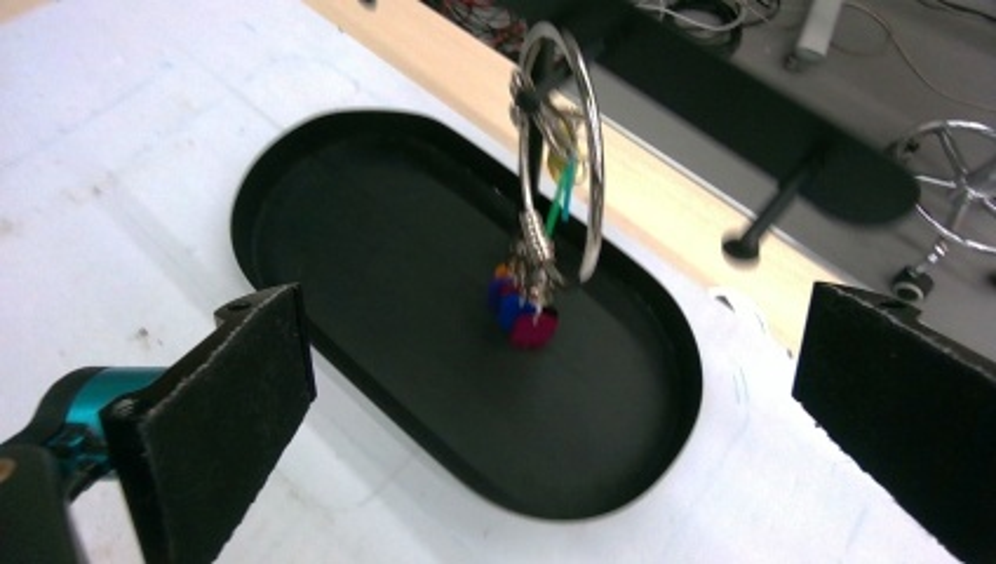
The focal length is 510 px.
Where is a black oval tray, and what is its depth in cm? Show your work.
Location: (374, 212)
Edge pixels: (270, 149), (666, 466)
Size in the image = sqrt((666 - 270)^2 + (466 - 149)^2) = 507 px
Actual size ≈ 29.8 cm
Distance from the camera = focal length * actual size / size in the image = 510 * 29.8 / 507 = 30.0 cm
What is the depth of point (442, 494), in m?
0.266
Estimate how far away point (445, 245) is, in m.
0.324
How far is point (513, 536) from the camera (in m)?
0.259
